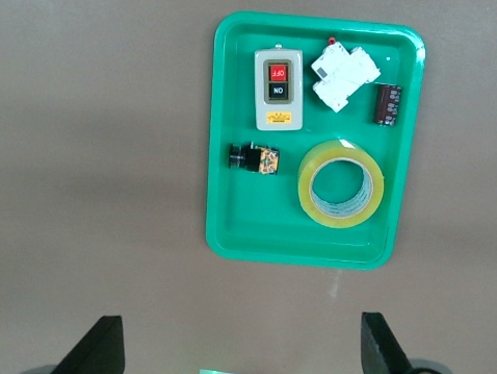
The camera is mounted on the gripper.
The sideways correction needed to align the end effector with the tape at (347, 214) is 0.11 metres to the right.
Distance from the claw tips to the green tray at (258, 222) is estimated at 0.42 metres.
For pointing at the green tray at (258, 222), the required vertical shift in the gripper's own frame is down.
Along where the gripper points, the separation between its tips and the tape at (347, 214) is 0.37 metres.
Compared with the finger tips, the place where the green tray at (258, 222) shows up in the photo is higher.
